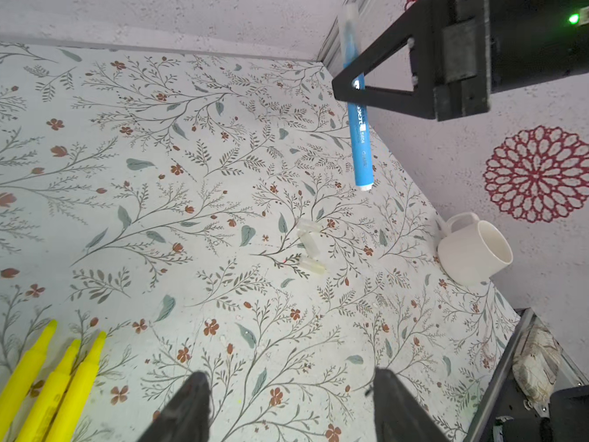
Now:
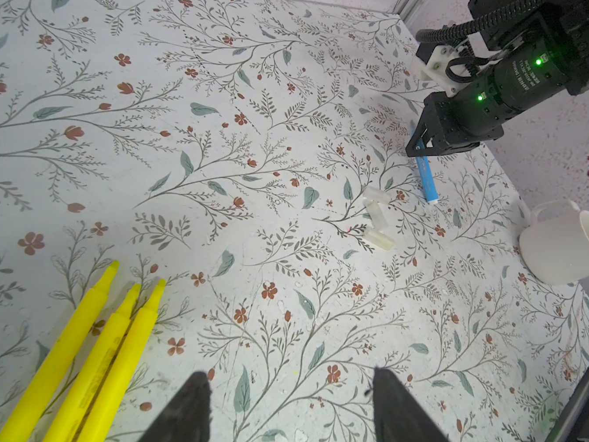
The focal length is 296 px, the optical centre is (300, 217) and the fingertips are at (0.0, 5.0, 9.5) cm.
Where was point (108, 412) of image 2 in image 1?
out of view
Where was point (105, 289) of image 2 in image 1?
[43, 349]
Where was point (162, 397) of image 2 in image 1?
out of view
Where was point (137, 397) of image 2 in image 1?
out of view
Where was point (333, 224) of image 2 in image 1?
[270, 257]
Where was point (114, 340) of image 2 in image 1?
[54, 399]
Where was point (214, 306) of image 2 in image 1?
[157, 349]
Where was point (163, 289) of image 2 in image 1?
[104, 340]
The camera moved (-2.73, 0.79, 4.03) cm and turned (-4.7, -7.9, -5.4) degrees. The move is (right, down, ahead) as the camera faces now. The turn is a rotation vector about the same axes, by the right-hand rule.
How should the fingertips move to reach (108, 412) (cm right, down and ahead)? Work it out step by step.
In image 1: out of view, so can't triangulate
Estimated depth ≈ 19.5 cm
Right of the camera ≈ -12.5 cm
Down from the camera ≈ 12.0 cm
From the fingertips = (right, down, depth) - fingertips = (-12.5, 12.0, 19.5) - (0.0, 5.0, 9.5) = (-12.5, 7.0, 10.0) cm
If I closed now, would that point be between the fingertips? no
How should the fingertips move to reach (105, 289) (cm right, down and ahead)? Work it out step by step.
In image 1: (43, 349)
Lens distortion: small
Without the rotation = (43, 349) rotated by (4.7, 7.9, 5.4) degrees = (104, 290)
Parallax in x = 104 - 105 = -1 px, too small to triangulate
Estimated depth ≈ 22.5 cm
Right of the camera ≈ -14.7 cm
Down from the camera ≈ 5.1 cm
From the fingertips = (right, down, depth) - fingertips = (-14.7, 5.1, 22.5) - (0.0, 5.0, 9.5) = (-14.7, 0.1, 13.0) cm
If I closed now, would that point be between the fingertips? no
